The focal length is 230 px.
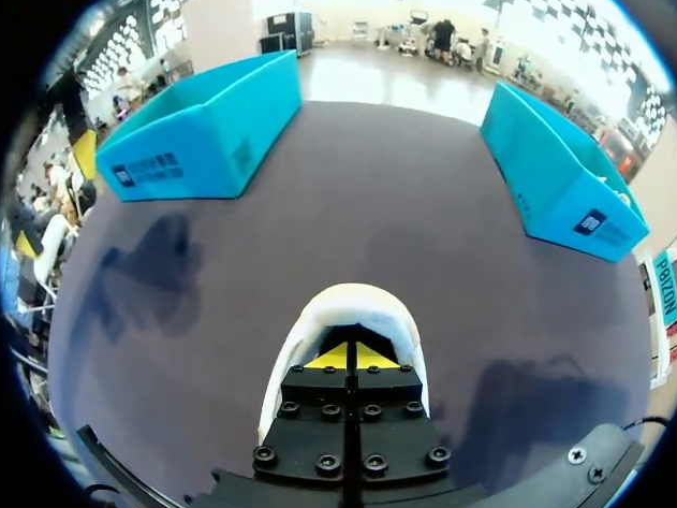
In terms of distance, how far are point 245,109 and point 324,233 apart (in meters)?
0.197

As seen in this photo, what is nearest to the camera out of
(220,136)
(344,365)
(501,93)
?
(344,365)

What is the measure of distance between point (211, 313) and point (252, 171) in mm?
203

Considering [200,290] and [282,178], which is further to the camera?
[282,178]

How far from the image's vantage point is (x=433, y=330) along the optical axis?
190mm

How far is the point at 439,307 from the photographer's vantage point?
0.201m

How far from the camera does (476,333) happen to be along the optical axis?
7.25 inches

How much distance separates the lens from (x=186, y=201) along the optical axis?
0.289 meters

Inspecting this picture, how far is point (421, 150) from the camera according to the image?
32.7 centimetres

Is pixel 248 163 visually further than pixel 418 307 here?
Yes

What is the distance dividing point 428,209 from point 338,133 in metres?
0.211

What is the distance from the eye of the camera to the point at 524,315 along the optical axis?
187mm

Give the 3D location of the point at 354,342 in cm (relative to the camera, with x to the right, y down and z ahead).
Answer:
(0.7, 4.1, 10.0)

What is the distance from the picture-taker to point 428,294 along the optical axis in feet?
0.682

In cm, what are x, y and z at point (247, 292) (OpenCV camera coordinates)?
(-9.3, 3.8, 21.5)

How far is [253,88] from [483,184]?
0.365m

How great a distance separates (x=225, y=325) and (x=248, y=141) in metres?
0.234

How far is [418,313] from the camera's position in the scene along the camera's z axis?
199mm

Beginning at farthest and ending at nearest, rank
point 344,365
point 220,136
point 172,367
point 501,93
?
point 501,93 → point 220,136 → point 172,367 → point 344,365

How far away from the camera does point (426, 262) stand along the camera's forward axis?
226 mm

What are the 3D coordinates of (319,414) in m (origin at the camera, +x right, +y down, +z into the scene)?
(-0.007, 0.054, 0.062)

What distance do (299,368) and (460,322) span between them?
0.578 ft

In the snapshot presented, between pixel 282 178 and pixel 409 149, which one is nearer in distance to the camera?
pixel 282 178
